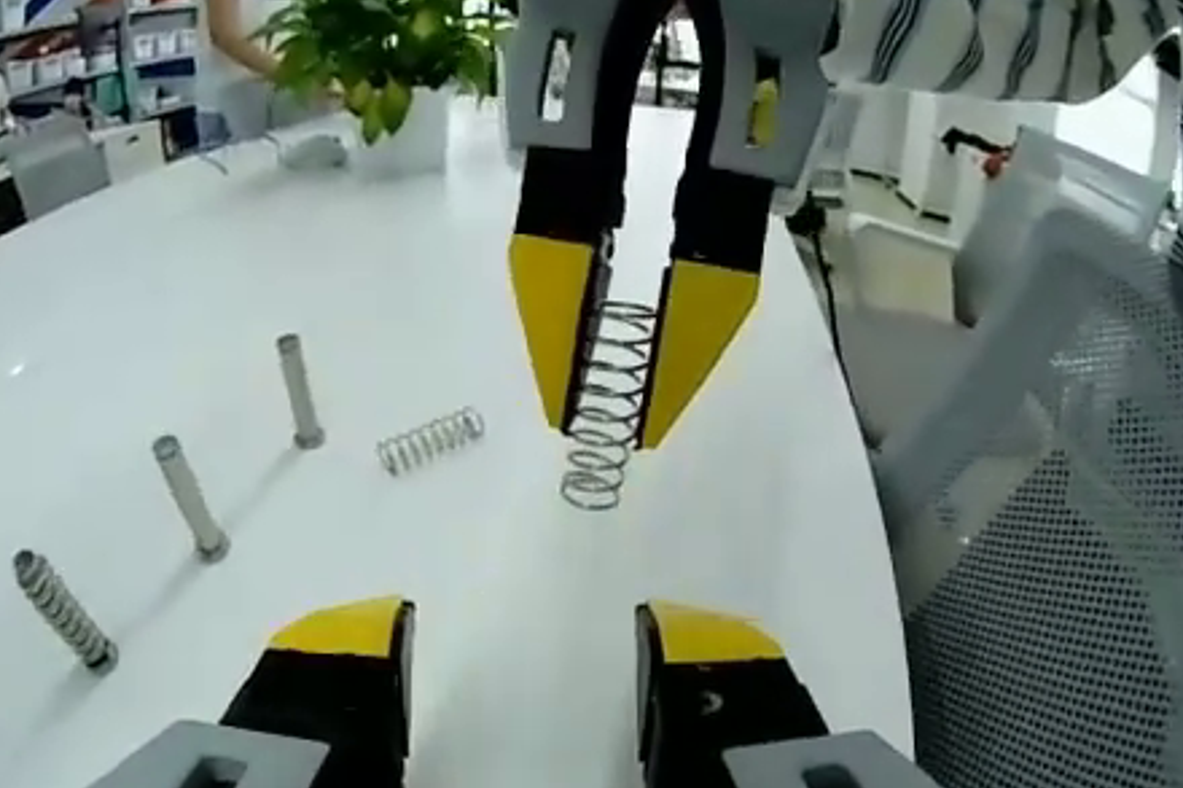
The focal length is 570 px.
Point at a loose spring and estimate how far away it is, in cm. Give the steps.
Position in the image: (434, 445)
Edges: (380, 462), (483, 421)
Size in pixels = sqrt((483 - 380)^2 + (462 - 421)^2) = 111 px
Actual size ≈ 5.5 cm
Depth = focal length * actual size / size in pixels = 570 * 5.5 / 111 = 28.2 cm
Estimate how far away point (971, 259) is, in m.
0.936
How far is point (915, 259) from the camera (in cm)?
110.1
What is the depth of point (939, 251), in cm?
107.2
